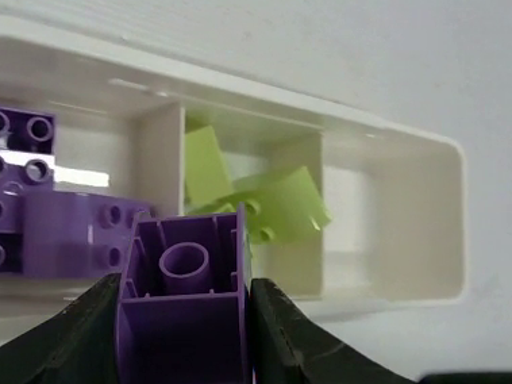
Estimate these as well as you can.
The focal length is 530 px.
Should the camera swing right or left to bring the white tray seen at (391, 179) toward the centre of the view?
right
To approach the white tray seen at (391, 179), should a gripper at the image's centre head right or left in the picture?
right
